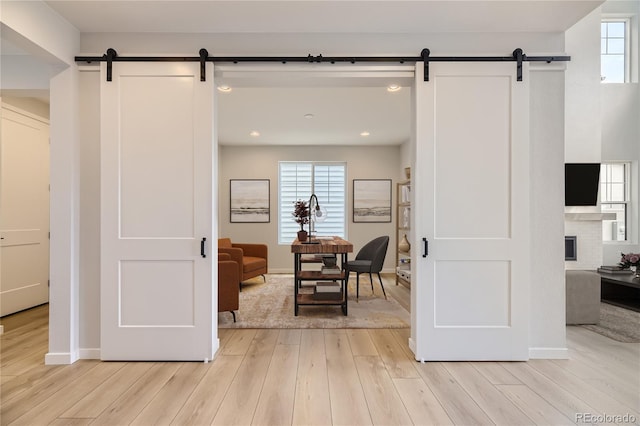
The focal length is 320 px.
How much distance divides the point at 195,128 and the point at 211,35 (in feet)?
2.51

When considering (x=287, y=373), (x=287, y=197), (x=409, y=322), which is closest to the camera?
(x=287, y=373)

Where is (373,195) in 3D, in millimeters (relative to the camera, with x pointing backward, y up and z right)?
(-6676, 365, 1115)

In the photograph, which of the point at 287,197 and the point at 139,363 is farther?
the point at 287,197

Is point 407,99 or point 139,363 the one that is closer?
point 139,363

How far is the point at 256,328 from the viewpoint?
3.29 m

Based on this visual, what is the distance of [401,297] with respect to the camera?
4.66 metres

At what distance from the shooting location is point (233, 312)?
3.49 metres

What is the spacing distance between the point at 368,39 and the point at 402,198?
368cm

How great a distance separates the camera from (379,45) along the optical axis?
255cm

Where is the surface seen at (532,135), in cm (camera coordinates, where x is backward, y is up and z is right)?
(-255, 62, 169)

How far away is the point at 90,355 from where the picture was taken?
254 cm

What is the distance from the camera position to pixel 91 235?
8.34 ft

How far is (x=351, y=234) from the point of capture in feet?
21.9

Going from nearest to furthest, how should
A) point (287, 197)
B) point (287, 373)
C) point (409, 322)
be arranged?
point (287, 373) < point (409, 322) < point (287, 197)

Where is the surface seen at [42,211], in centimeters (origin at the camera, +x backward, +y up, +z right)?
(-411, 2, -356)

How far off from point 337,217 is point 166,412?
16.9 feet

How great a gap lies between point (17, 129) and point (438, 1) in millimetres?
4720

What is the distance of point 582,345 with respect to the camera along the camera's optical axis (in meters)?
2.85

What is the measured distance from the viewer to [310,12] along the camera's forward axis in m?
2.29

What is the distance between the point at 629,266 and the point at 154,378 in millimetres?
6139

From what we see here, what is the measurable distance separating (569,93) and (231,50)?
5.27 metres

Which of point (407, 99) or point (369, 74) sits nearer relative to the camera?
point (369, 74)
